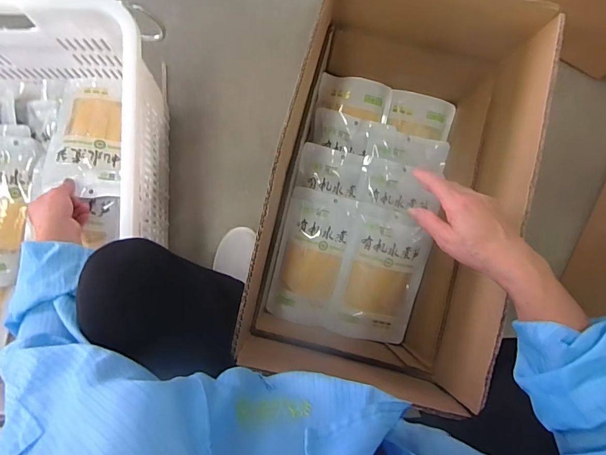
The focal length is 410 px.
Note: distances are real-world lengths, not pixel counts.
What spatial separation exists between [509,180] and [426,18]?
0.27 metres

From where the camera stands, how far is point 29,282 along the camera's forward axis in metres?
0.46

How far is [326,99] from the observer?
2.670 feet

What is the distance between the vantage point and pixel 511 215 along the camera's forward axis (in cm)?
54.0

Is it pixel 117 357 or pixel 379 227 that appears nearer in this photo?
pixel 117 357

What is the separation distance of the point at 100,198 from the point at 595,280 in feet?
2.97

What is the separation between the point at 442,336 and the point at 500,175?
264 millimetres

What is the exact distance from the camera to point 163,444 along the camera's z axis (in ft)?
0.80

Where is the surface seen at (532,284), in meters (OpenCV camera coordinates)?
(0.216, 0.054, 0.384)

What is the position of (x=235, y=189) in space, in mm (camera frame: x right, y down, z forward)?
(-139, -80, 848)

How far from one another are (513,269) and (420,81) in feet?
1.70

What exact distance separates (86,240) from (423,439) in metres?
0.57

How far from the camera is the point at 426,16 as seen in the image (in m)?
0.59

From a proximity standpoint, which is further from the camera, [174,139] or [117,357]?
[174,139]

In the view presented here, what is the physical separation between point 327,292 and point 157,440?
0.55 m

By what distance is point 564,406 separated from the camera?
369mm

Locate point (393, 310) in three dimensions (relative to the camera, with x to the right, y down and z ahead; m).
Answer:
(0.177, 0.161, 0.798)

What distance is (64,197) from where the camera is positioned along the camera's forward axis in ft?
1.86

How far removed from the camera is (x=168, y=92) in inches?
32.75

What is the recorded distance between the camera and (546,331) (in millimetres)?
379

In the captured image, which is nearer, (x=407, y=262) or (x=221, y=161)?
(x=407, y=262)

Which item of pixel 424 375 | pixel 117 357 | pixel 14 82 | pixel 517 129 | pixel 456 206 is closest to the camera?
pixel 117 357

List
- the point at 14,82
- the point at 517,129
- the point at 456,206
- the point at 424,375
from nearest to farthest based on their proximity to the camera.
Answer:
1. the point at 456,206
2. the point at 517,129
3. the point at 424,375
4. the point at 14,82
